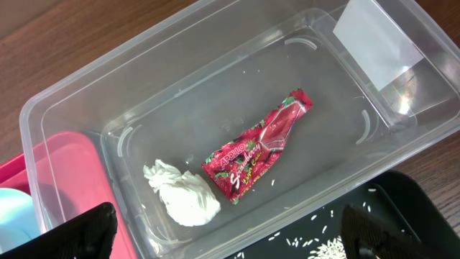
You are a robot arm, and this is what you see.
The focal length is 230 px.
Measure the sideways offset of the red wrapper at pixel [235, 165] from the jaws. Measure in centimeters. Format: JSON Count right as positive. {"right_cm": 0.7}
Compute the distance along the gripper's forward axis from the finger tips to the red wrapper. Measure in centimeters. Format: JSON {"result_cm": 13.6}
